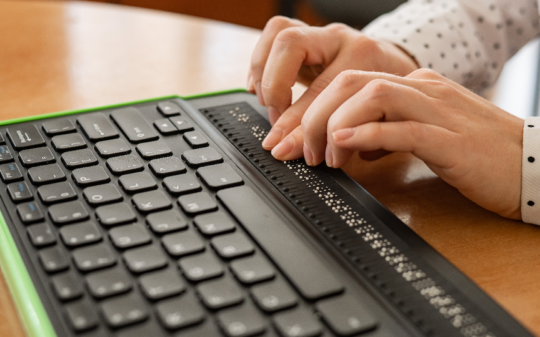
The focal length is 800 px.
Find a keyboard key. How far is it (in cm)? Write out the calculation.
Position in the image: (180, 312)
Edges: (156, 311), (205, 312)
Size in pixels = √((205 - 156)² + (312 - 311)²) = 49 px
True size ≈ 1.8 cm
Distance from the camera = focal length × true size / size in pixels = 800 × 1.8 / 49 = 29.4 cm
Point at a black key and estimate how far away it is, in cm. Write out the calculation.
Position in the image: (284, 245)
Edges: (227, 189), (330, 294)
Size in pixels = √((330 - 227)² + (294 - 189)²) = 147 px
True size ≈ 6.0 cm
Distance from the camera = focal length × true size / size in pixels = 800 × 6.0 / 147 = 32.7 cm
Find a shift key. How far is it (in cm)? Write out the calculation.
Position in the image: (134, 125)
Edges: (115, 110), (153, 140)
Size in pixels = √((153 - 115)² + (140 - 110)²) = 48 px
True size ≈ 2.5 cm
Distance from the camera = focal length × true size / size in pixels = 800 × 2.5 / 48 = 41.7 cm
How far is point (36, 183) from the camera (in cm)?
35.3
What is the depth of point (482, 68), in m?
0.549
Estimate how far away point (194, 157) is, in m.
0.382
